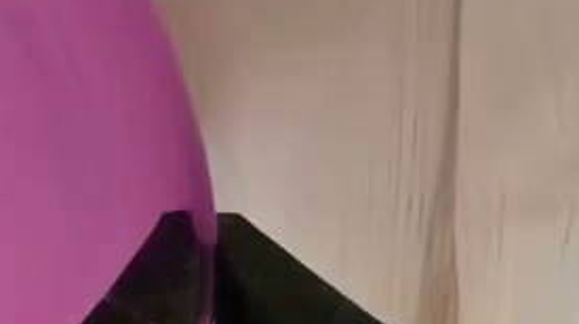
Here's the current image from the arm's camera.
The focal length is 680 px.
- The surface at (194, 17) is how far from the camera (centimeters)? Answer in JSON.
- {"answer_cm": 15.8}
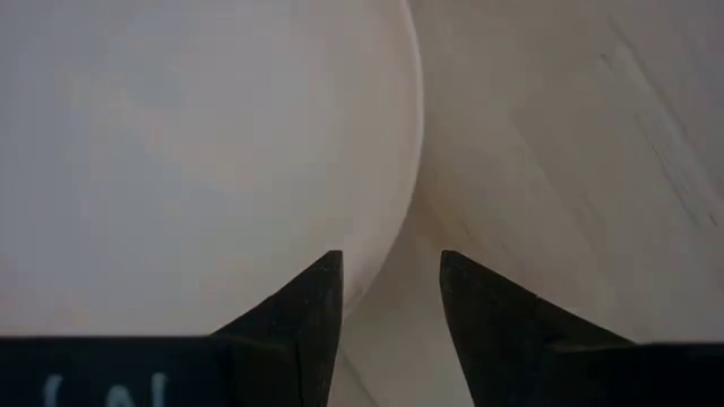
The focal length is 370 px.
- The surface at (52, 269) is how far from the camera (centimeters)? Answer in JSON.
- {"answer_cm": 12.6}
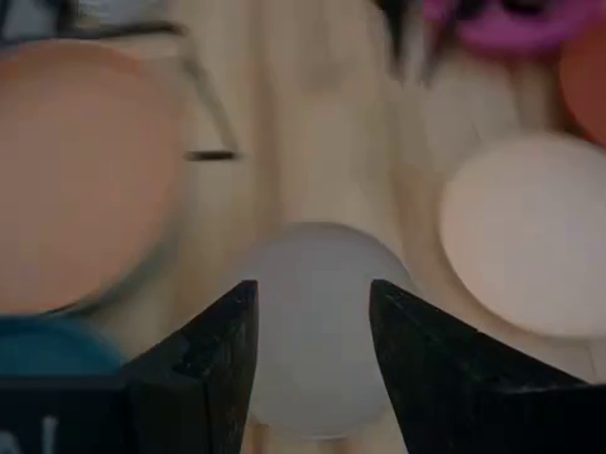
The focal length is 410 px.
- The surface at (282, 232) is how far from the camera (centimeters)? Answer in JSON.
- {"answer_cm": 40.4}
